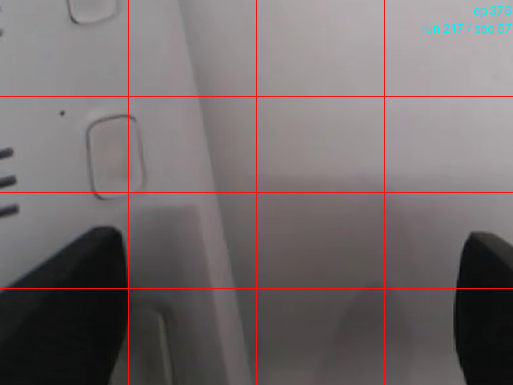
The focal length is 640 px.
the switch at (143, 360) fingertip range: 1.1 inches
